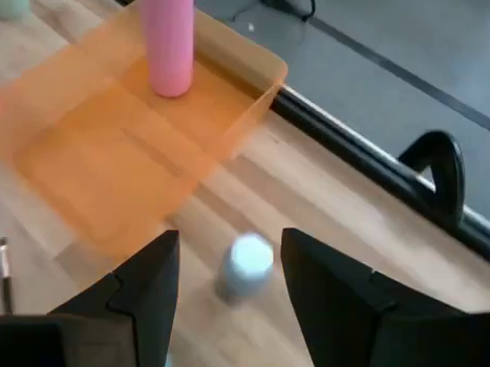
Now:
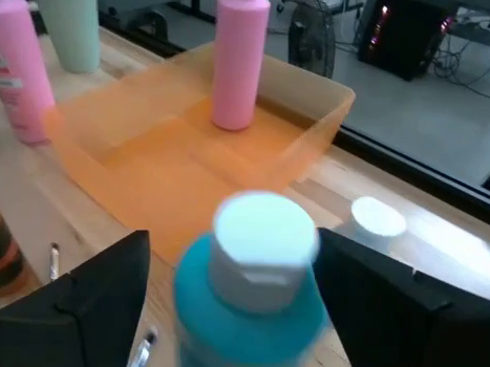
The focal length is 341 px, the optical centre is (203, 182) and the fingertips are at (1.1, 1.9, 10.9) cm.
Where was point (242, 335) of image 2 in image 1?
out of view
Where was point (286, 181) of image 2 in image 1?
[219, 160]
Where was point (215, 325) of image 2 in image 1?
out of view
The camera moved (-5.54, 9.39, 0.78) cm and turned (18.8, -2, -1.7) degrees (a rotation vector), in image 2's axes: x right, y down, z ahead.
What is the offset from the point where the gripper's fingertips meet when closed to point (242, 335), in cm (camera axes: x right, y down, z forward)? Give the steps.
Same point in image 1: out of view, so can't triangulate
Estimated depth ≈ 9.2 cm
Right of the camera = (x − centre x) × depth ÷ focal length = (242 − 203) × 9.2 ÷ 341 = 1.1 cm
Down from the camera = (y − centre y) × depth ÷ focal length = (335 − 182) × 9.2 ÷ 341 = 4.1 cm
From the fingertips = (right, down, depth) − fingertips = (1.1, 4.1, 9.2) − (1.1, 1.9, 10.9) = (0.0, 2.2, -1.7) cm
Would closing now pinch that exact spot? maybe
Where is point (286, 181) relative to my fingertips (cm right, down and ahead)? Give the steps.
Same point in image 1: (219, 160)
Lens distortion: small
With the camera's turn undone = (219, 160) rotated by (-18.8, 2, 1.7) degrees = (231, 275)
Shift in y = 275 − 181 = 94 px
Pixels from centre = 275 − 182 = 93 px
Depth = (focal length × move down − pixels from centre × move ahead) ÷ shift = (341 × 9.39 − 93 × 0.78) ÷ 94 = (3201.99 − 72.54) ÷ 94 = 3129.45 ÷ 94 = 33.3 cm
Right of the camera = (x − centre x) × depth ÷ focal length = (286 − 203) × 33.3 ÷ 341 = 8.1 cm
Down from the camera = (y − centre y) × depth ÷ focal length = (181 − 182) × 33.3 ÷ 341 = -0.1 cm
From the fingertips = (right, down, depth) − fingertips = (8.1, -0.1, 33.3) − (1.1, 1.9, 10.9) = (7.0, -2.0, 22.4) cm
Would closing now pinch that exact spot? no
